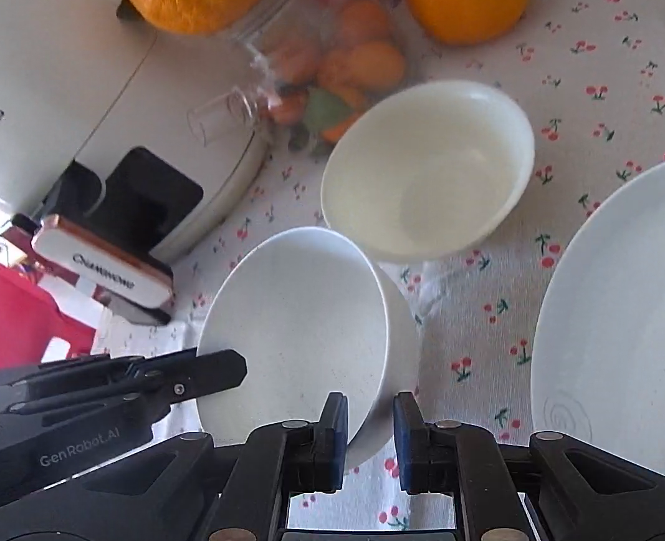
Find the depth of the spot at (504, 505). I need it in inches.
2.4 inches
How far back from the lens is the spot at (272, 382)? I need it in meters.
0.190 meters
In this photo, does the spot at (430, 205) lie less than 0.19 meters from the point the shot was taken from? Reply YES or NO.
NO
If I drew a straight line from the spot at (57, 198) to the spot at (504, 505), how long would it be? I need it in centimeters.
31.6 centimeters
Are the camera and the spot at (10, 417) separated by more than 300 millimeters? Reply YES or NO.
NO
